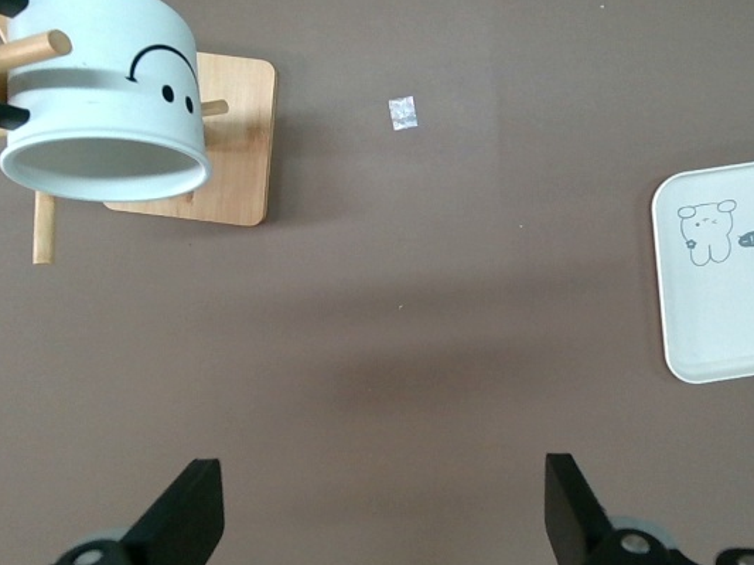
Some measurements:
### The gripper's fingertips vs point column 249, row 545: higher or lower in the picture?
Higher.

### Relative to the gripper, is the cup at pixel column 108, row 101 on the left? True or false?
True.

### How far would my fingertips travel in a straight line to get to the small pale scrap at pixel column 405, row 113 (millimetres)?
430

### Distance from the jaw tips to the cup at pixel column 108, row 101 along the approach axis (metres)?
0.098

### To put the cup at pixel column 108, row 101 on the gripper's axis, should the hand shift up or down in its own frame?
up

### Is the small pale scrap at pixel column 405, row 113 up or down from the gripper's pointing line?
up

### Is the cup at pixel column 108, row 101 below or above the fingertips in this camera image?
Above.

